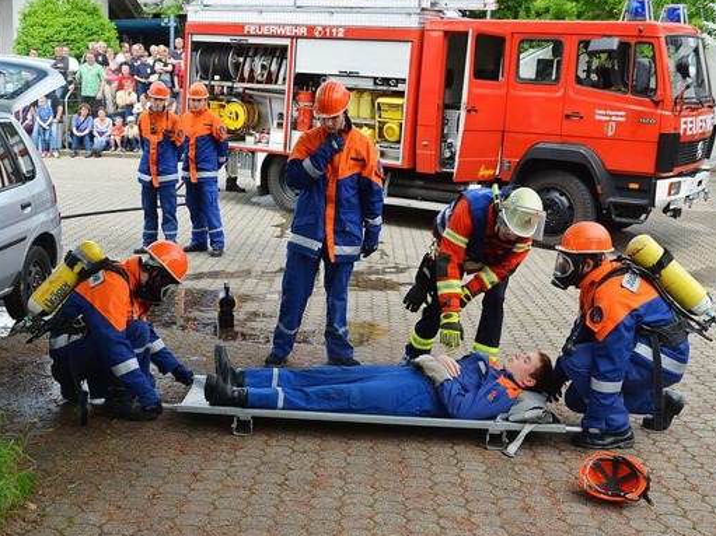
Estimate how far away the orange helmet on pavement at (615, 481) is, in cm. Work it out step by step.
Edges: (578, 478), (650, 478)
Actual span ~ 36.2 cm
Span in the image = 650 - 578 = 72 px
Focal length ~ 970 px
Distance = focal length * actual span / span in the image = 970 * 36.2 / 72 = 487.7 cm
